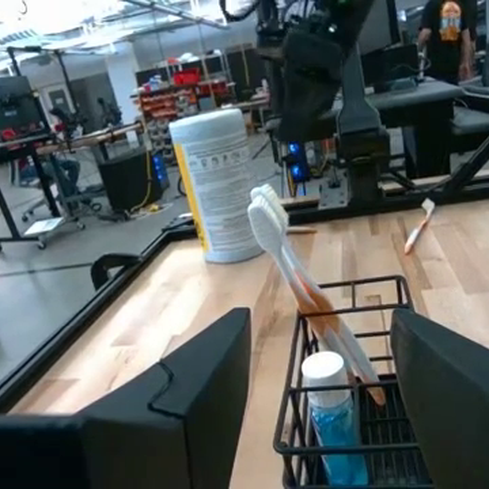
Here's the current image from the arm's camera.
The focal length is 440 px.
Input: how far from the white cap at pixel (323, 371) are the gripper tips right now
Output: 136 mm away.
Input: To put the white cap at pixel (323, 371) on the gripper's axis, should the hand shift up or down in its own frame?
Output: Go down.
